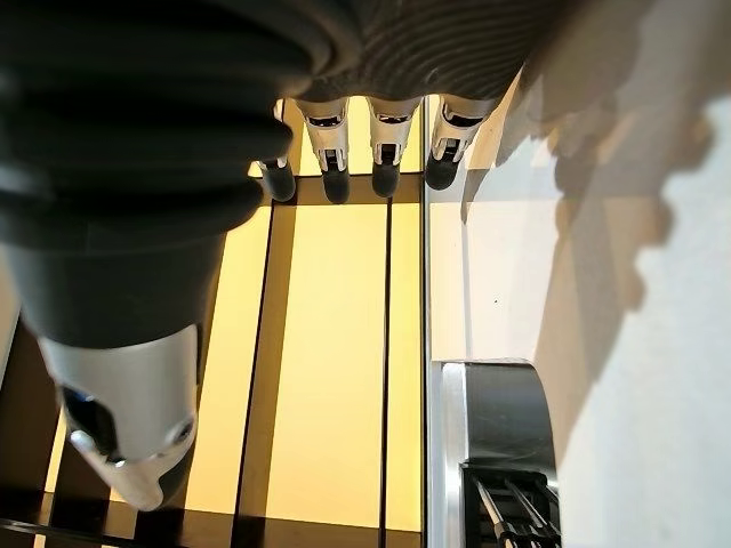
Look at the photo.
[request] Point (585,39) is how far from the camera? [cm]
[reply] 8.3 cm
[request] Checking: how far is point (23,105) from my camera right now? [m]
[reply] 0.048 m
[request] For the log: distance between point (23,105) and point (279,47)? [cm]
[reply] 3.6 cm
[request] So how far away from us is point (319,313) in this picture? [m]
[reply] 0.706 m
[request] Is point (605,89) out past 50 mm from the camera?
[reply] yes
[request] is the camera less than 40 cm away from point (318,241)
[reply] no
